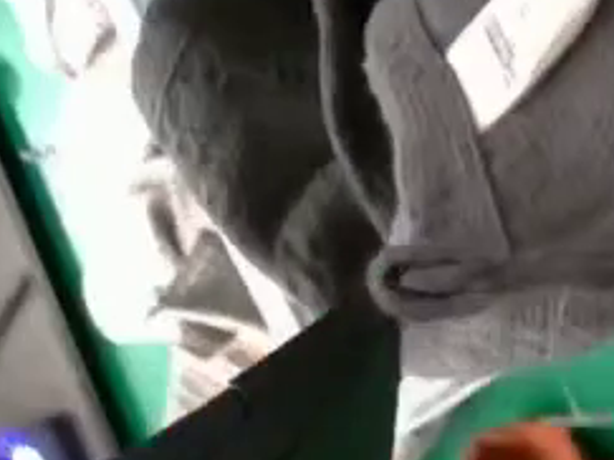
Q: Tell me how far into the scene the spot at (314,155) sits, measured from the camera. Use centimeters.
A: It's roughly 21.1 cm from the lens.
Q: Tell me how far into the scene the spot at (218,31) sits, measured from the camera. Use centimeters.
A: It's roughly 20.9 cm from the lens.
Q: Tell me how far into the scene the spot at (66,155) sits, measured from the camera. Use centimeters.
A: It's roughly 63.9 cm from the lens.
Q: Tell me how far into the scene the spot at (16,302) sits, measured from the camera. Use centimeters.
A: It's roughly 318.9 cm from the lens.
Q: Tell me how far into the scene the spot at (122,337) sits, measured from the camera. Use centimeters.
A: It's roughly 57.9 cm from the lens.
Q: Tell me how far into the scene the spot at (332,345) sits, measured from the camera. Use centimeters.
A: It's roughly 8.6 cm from the lens.
